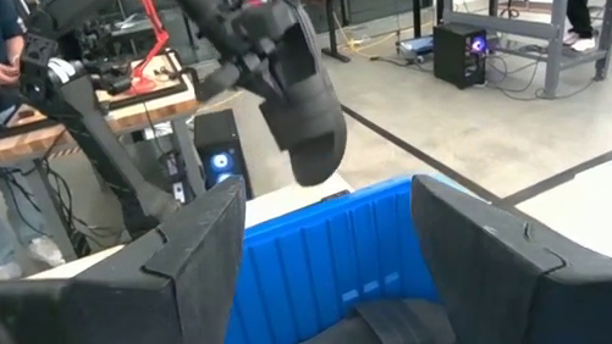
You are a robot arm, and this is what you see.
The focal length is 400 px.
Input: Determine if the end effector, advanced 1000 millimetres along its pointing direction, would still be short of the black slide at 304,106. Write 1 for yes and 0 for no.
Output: 0
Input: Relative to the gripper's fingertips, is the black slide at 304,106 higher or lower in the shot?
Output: higher
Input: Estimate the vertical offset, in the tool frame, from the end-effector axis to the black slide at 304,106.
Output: down by 114 millimetres
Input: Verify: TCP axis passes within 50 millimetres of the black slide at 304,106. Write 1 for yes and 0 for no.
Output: 0
